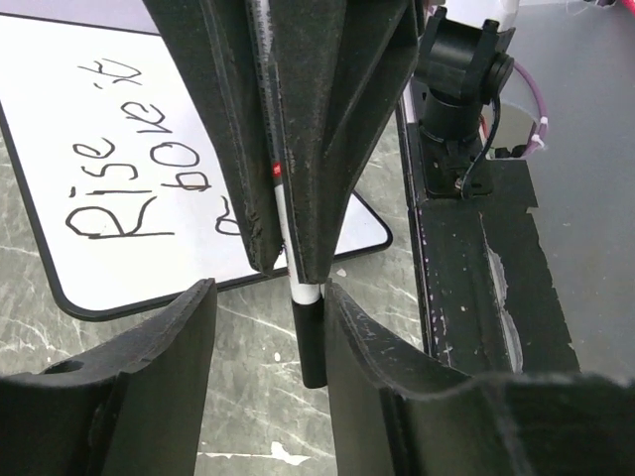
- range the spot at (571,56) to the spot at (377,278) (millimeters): 419
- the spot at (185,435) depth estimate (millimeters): 97
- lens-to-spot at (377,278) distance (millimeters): 436
